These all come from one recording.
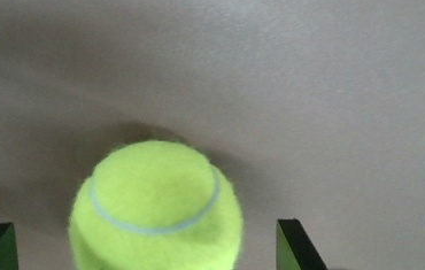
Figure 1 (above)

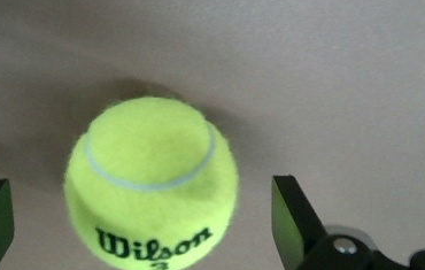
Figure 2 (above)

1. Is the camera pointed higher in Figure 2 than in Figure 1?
no
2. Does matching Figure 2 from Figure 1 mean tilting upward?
no
